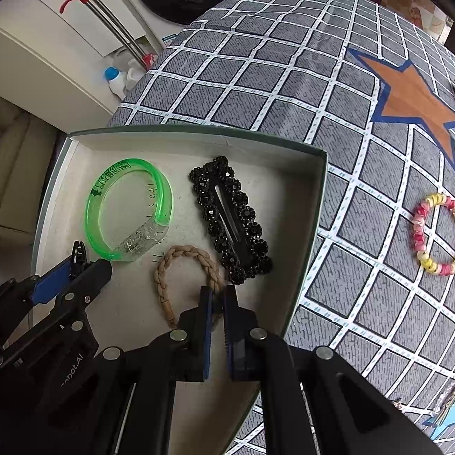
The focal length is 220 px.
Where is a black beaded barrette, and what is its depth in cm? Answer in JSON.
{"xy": [229, 217], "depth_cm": 12.8}
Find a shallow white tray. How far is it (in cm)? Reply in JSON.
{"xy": [282, 179], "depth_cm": 12.8}
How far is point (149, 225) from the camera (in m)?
0.134
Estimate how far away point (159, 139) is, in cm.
13.4
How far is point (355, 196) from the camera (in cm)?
11.8
